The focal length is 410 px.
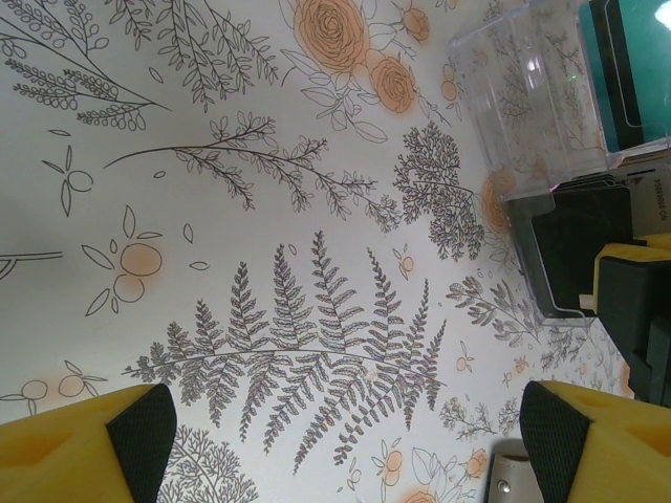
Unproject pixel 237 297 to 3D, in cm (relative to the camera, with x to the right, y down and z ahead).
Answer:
(-3.9, 1.7, 15.6)

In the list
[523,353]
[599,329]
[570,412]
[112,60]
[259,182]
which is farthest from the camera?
[599,329]

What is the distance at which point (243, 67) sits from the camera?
15.7 cm

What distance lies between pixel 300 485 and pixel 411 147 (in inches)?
6.61

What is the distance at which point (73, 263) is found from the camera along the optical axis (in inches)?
4.92

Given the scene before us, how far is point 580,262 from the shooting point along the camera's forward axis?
24.8 centimetres

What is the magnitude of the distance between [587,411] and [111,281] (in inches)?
5.25

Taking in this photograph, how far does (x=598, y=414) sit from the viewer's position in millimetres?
71

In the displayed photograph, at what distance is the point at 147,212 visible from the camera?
13.7 cm

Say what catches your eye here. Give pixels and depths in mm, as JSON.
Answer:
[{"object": "card holder", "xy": [503, 476], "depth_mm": 246}, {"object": "rack", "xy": [524, 95], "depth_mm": 275}]

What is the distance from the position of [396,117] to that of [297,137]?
0.200ft

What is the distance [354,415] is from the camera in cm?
19.0

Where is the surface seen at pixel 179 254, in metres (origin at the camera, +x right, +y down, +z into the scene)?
(-0.056, 0.001, 0.144)

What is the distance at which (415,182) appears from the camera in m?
0.213

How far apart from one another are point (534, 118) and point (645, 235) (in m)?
0.103

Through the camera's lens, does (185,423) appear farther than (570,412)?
Yes

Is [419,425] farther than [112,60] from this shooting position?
Yes

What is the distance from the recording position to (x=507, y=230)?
0.264 m
